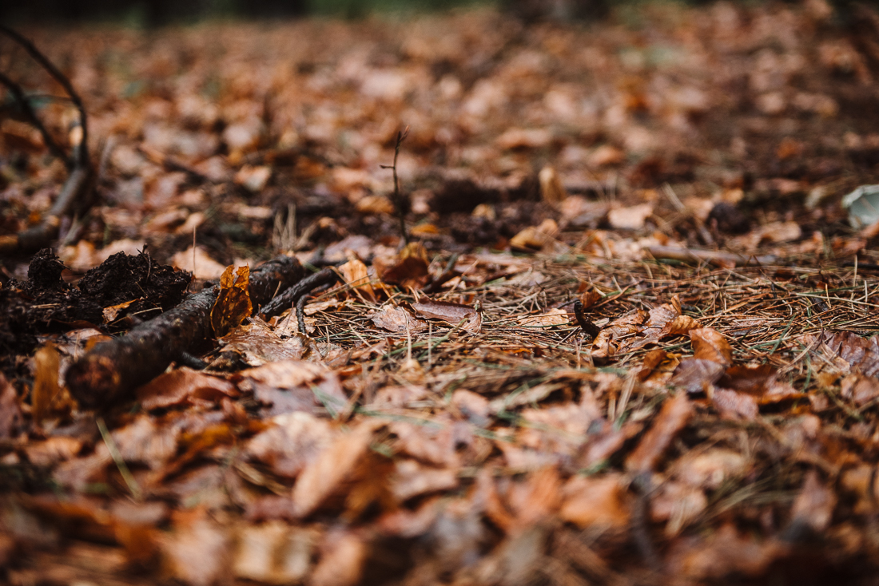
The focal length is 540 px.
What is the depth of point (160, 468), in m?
0.279
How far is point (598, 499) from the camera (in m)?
0.252
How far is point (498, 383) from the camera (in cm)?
33.5
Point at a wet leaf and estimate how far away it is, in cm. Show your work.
Position in the image: (660, 434)
Edge pixels: (634, 471), (686, 398)
Size in the image = sqrt((686 - 634)^2 + (471 - 398)^2) = 90 px
Physical size ≈ 4.8 cm
Depth = focal length * physical size / size in the image = 540 * 4.8 / 90 = 28.8 cm
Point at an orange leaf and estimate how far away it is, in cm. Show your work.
Position in the image: (231, 300)
Edge pixels: (220, 337), (242, 266)
Size in the image = sqrt((242 - 220)^2 + (337 - 266)^2) = 74 px
Physical size ≈ 5.3 cm
Depth = focal length * physical size / size in the image = 540 * 5.3 / 74 = 38.7 cm
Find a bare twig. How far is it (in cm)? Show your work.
Position in the image: (396, 186)
Edge pixels: (397, 131), (404, 243)
Size in the image = sqrt((404 - 397)^2 + (243 - 131)^2) = 112 px
Physical size ≈ 9.9 cm
Depth = focal length * physical size / size in the image = 540 * 9.9 / 112 = 47.7 cm
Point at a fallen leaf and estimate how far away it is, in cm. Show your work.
Position in the image: (183, 390)
Edge pixels: (137, 393), (234, 385)
Size in the image = sqrt((234 - 137)^2 + (393 - 385)^2) = 97 px
Physical size ≈ 5.8 cm
Depth = focal length * physical size / size in the image = 540 * 5.8 / 97 = 32.3 cm
